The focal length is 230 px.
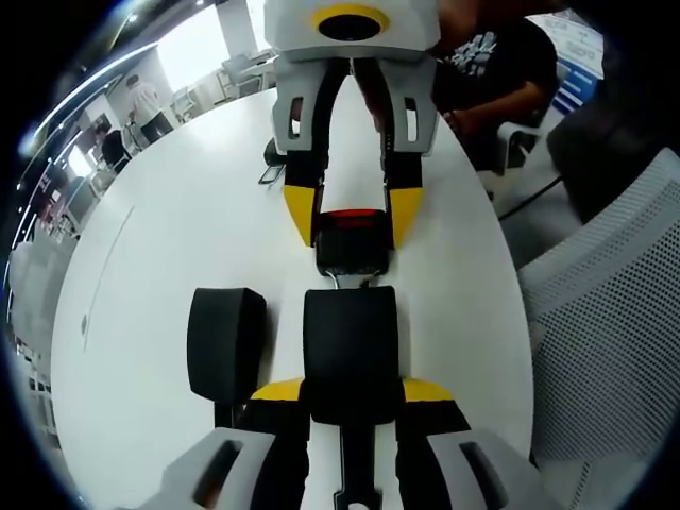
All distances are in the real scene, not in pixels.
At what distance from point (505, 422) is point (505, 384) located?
2.8 cm

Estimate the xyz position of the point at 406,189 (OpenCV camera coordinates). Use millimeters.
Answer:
(35, -49, 128)

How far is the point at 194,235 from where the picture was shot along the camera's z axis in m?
0.186

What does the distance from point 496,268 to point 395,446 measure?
144mm

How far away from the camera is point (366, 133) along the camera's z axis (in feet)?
0.786

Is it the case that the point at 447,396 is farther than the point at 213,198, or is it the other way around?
the point at 213,198

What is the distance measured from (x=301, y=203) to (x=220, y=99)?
428.7 centimetres

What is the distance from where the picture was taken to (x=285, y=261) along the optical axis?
0.163 metres

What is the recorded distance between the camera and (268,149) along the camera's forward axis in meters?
0.211

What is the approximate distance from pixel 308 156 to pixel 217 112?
1.719ft

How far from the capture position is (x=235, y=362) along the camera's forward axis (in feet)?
0.352

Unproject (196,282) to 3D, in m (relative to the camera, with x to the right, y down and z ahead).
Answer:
(-0.133, 0.011, 0.161)

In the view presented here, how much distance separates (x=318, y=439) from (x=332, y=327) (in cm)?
7.4

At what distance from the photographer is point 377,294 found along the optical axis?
11.3 cm

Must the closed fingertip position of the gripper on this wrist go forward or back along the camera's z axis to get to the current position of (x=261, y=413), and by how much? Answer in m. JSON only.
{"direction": "back", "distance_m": 0.049}

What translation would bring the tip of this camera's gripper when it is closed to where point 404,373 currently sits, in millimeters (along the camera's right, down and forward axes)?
(29, 4, 6)

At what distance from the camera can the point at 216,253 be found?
0.567 ft

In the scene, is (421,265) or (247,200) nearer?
(421,265)

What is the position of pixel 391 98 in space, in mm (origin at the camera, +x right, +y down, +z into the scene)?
(23, -96, 97)

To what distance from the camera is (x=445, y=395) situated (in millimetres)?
78

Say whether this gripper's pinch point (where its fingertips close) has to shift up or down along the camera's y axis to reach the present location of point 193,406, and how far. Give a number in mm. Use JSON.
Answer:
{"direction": "down", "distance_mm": 43}

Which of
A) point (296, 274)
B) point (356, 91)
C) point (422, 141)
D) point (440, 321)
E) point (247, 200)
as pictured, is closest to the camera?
point (422, 141)

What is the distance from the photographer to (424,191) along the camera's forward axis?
186 mm

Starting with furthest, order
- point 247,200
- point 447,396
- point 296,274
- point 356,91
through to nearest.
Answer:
point 356,91 > point 247,200 > point 296,274 > point 447,396

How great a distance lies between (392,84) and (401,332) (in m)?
0.147

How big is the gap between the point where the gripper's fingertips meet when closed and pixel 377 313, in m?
0.039
